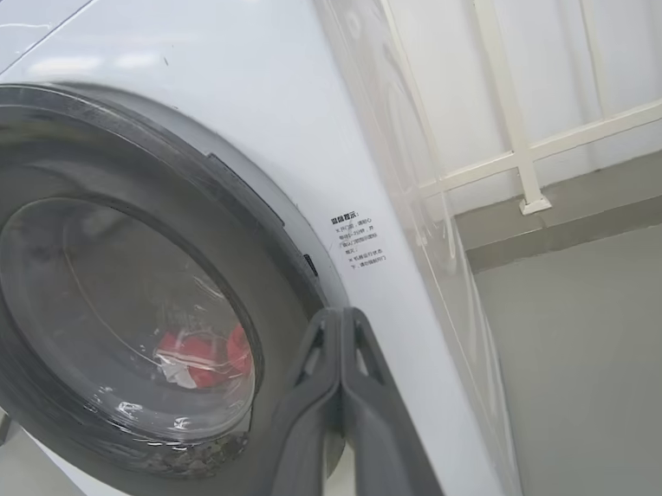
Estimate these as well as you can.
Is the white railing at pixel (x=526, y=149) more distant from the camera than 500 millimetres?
Yes.

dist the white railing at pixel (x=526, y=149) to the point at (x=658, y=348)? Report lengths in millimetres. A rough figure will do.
Approximately 528 millimetres.

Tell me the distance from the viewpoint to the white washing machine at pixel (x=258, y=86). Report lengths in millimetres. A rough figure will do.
Approximately 273 millimetres.

